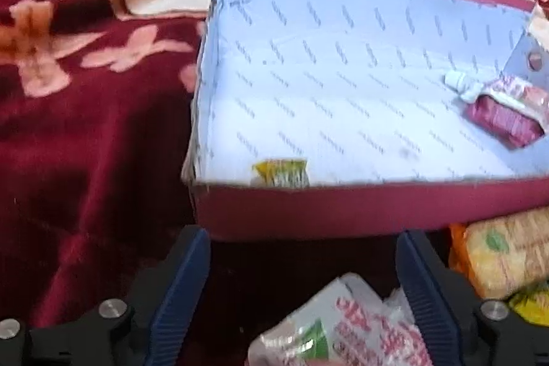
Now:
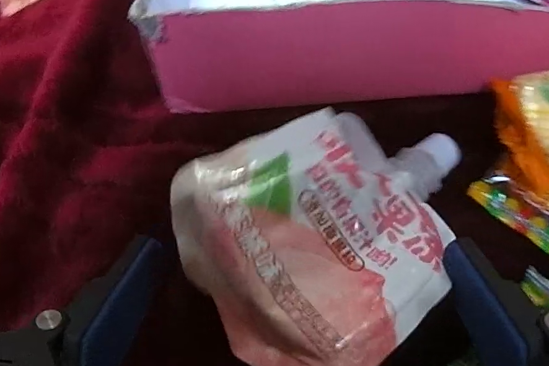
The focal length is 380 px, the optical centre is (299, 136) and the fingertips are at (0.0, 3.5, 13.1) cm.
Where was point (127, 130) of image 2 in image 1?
[165, 247]
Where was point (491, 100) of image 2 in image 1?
[449, 239]
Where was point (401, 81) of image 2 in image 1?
[381, 227]
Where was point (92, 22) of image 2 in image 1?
[128, 142]
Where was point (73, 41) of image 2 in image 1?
[113, 162]
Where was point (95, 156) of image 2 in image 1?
[138, 265]
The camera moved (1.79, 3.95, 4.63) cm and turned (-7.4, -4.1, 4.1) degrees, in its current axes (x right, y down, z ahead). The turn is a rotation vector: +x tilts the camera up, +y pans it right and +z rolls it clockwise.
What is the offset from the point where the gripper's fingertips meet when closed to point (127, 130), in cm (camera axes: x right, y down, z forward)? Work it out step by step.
Same point in image 1: (165, 247)
Lens distortion: noticeable, but triangulation still works here
Corrected for the turn = (165, 247) rotated by (7.4, 4.1, -4.1) degrees = (204, 201)
Shift in x = 204 - 127 = 77 px
Pixels from centre = 204 - 299 = -95 px
Depth = (focal length * move right - pixels from centre * move ahead) / shift = (380 * 1.79 - (-95) * 4.63) / 77 = (680.2 - (-439.85)) / 77 = 1120.05 / 77 = 14.5 cm
Right of the camera ≈ -7.1 cm
Down from the camera ≈ -0.2 cm
From the fingertips = (right, down, depth) - fingertips = (-7.1, -0.2, 14.5) - (0.0, 3.5, 13.1) = (-7.1, -3.7, 1.4) cm
Would closing now pinch that exact spot? no
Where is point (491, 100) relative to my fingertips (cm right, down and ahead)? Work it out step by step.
Same point in image 1: (449, 239)
Lens distortion: too large to triangulate
Estimated depth ≈ 15.3 cm
Right of the camera ≈ 8.5 cm
Down from the camera ≈ -1.6 cm
From the fingertips = (right, down, depth) - fingertips = (8.5, -1.6, 15.3) - (0.0, 3.5, 13.1) = (8.5, -5.1, 2.2) cm
Would closing now pinch that exact spot? no
